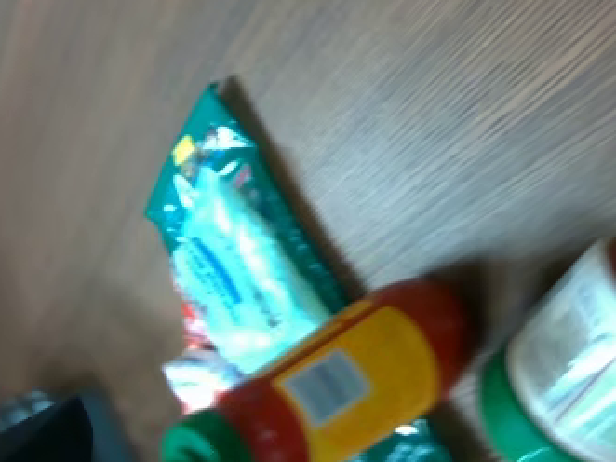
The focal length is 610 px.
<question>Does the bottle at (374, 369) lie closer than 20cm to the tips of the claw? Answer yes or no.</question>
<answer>yes</answer>
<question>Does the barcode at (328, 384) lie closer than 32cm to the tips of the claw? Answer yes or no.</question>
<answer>yes</answer>
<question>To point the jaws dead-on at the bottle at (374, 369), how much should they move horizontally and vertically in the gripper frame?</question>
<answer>0.4cm to the left / 8.7cm down</answer>
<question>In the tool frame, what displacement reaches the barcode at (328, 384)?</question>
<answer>2.1cm to the left / 8.4cm down / 11.0cm forward</answer>
